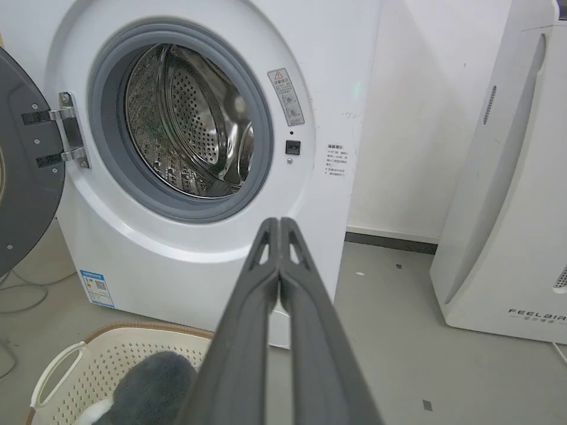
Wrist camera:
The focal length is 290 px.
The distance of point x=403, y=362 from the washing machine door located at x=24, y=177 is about 82.9 centimetres.
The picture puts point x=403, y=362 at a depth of 66.0 centimetres.
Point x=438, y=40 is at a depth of 73.5 centimetres.
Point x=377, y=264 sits 97.0 centimetres from the camera.
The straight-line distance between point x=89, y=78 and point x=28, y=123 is 12.1 centimetres.
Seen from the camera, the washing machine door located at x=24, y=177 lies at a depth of 45.9 centimetres.
